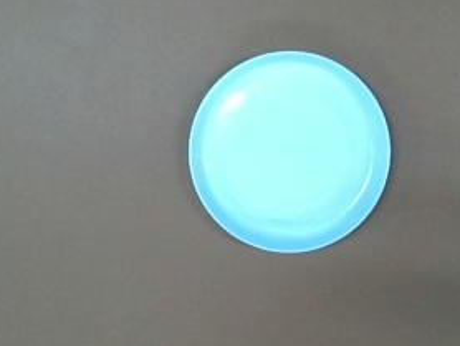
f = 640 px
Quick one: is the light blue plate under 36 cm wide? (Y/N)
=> Y
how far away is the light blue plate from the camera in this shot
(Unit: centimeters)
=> ~60.4 cm
